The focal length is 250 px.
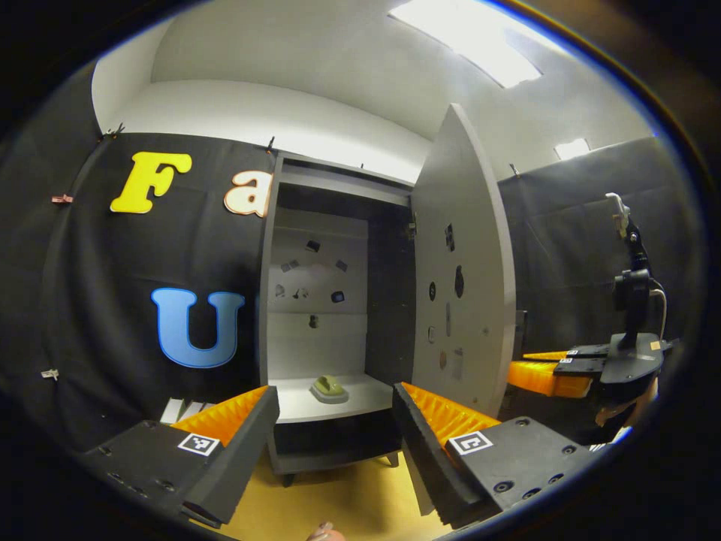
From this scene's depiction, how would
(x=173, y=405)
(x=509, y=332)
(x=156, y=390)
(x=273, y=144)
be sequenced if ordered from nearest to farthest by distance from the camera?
1. (x=509, y=332)
2. (x=173, y=405)
3. (x=156, y=390)
4. (x=273, y=144)

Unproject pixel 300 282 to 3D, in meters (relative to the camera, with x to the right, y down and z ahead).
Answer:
(-0.189, 0.042, 0.736)

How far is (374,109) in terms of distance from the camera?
5.878 ft

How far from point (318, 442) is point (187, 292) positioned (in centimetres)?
69.1

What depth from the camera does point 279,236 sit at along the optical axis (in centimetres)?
73.2

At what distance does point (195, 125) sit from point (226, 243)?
2.580 feet

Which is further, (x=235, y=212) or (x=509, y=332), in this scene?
(x=235, y=212)

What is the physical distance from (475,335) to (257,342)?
1.256ft

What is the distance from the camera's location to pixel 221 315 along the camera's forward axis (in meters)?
0.726

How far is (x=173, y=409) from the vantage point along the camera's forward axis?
37.9 centimetres

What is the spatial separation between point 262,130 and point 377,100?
4.228ft

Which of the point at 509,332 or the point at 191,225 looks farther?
the point at 191,225

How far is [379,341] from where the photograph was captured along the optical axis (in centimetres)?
71.8

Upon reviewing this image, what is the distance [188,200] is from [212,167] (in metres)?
0.205

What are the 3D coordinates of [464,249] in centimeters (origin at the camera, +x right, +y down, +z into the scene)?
(18.0, -4.0, 38.6)

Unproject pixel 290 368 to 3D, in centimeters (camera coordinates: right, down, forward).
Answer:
(-21.0, 34.4, 66.0)

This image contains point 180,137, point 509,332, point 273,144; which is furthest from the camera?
point 273,144

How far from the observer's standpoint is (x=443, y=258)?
0.461 meters

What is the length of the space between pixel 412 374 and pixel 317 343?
0.321 meters

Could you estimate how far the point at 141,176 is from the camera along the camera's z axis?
56.8 cm

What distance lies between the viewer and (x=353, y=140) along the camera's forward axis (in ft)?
4.767

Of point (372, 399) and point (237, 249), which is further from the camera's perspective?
point (237, 249)

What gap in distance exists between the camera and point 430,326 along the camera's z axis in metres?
0.491
